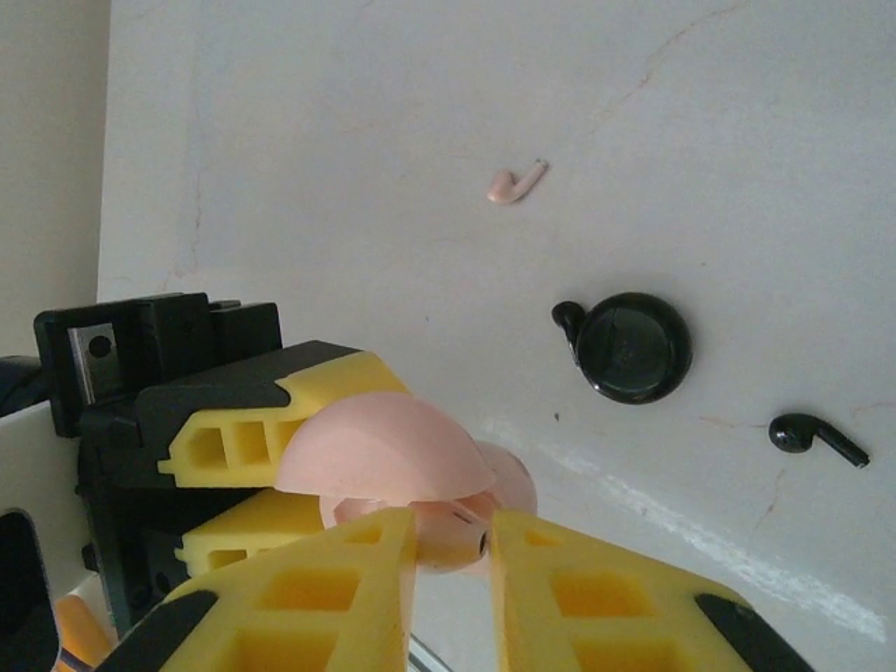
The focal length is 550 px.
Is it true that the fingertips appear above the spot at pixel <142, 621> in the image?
yes
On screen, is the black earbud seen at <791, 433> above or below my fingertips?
above
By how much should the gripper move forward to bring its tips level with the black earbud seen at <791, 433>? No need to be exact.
around 10 centimetres
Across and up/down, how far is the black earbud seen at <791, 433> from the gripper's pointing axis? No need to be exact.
right by 13 centimetres; down by 5 centimetres
